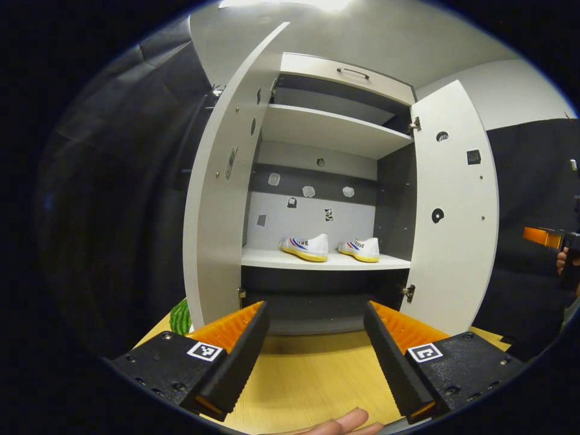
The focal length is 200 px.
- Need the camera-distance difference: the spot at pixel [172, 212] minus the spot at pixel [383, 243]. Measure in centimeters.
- About 20.5 cm.
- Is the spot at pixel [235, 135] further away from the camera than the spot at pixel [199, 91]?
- No.
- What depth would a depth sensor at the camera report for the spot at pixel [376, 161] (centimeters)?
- About 74.6 cm.
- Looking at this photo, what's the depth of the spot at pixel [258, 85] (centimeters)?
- About 25.6 cm.
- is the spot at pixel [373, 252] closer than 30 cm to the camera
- No.
